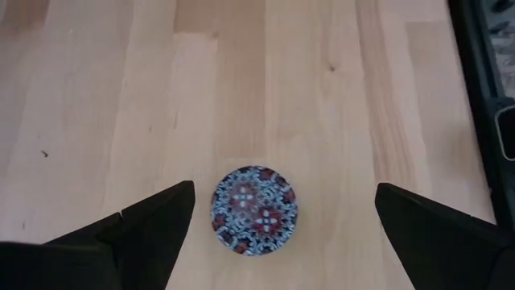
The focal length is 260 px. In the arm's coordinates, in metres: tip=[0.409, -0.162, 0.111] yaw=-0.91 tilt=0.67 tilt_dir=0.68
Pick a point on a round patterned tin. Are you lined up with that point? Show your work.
Round patterned tin: at (253, 211)
Spot straight below the gripper: (276, 209)
Offset right in the image ≈ -0.015 m
Offset up in the image ≈ -0.002 m
Image right, in the arm's axes = (cos(yaw), sin(yaw)) = (cos(-0.91), sin(-0.91)) = (0.614, -0.790)
Image up, in the arm's axes = (-sin(yaw), cos(yaw)) = (0.790, 0.614)
Move = offset right × image right + offset up × image up = -0.015 × (0.614, -0.790) + (-0.002) × (0.790, 0.614) = (-0.011, 0.011) m
New position = tip + move = (0.409, -0.162) + (-0.011, 0.011) = (0.398, -0.151) m
Distance to move = √((-0.011)² + 0.011²) = 0.016 m
Lined up (within 0.02 m)? 0.016 < 0.02, so yes
